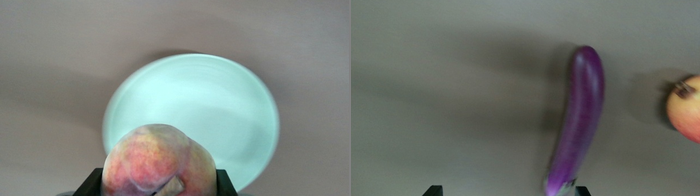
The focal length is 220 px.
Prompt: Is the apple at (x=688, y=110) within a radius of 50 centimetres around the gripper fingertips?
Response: Yep.

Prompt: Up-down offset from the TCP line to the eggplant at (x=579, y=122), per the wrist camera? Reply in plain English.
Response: Just 3.4 centimetres up.

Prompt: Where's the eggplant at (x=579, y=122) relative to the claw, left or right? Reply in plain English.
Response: The answer is right.

